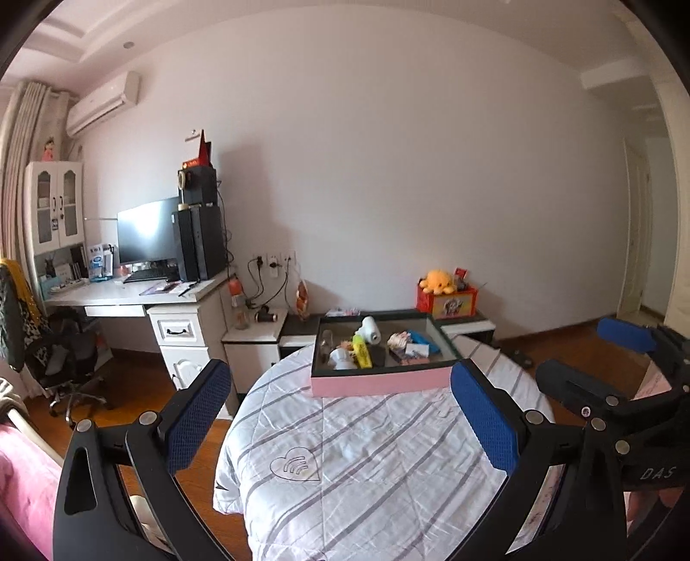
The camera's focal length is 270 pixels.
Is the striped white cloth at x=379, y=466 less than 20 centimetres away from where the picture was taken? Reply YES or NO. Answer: NO
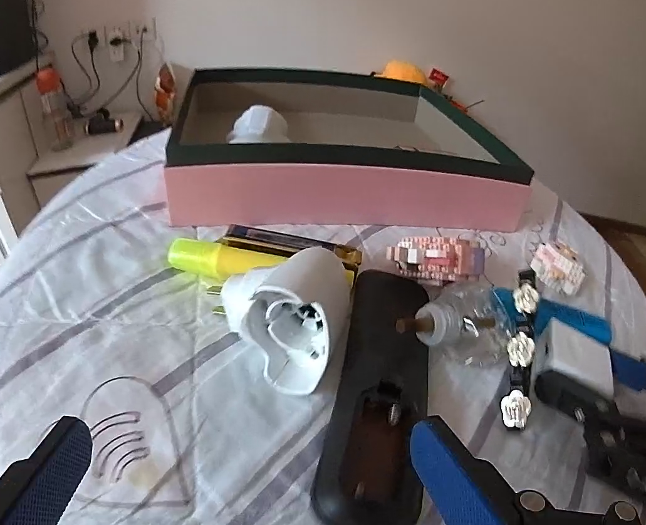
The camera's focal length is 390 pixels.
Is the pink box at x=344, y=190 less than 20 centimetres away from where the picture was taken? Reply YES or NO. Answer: NO
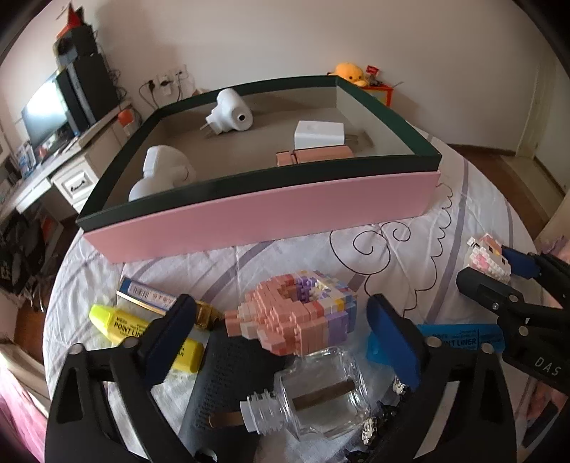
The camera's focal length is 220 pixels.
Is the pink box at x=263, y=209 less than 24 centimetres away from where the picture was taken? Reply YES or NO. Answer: YES
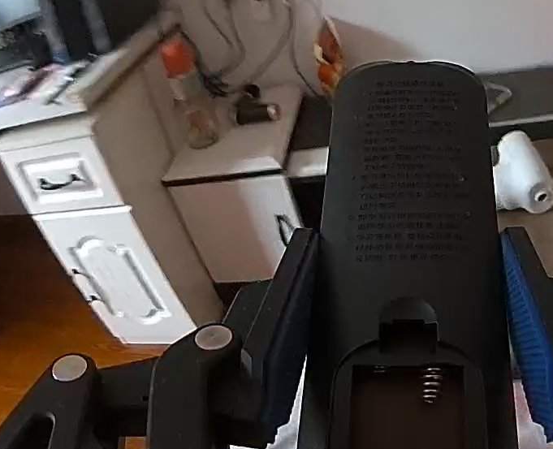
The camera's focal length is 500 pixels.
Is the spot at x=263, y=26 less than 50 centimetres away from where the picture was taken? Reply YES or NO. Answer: NO
